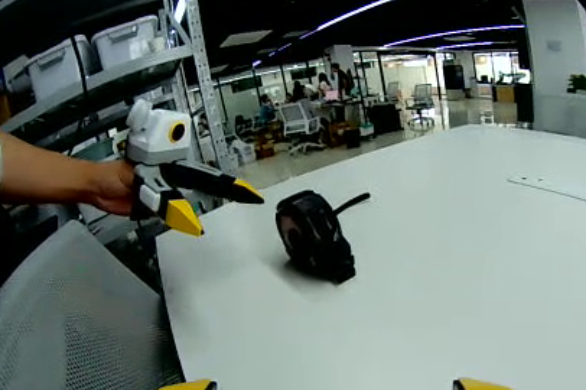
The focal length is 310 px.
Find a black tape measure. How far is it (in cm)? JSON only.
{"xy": [318, 247], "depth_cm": 31.1}
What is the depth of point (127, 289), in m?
0.301
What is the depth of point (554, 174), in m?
0.494
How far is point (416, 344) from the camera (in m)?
0.226
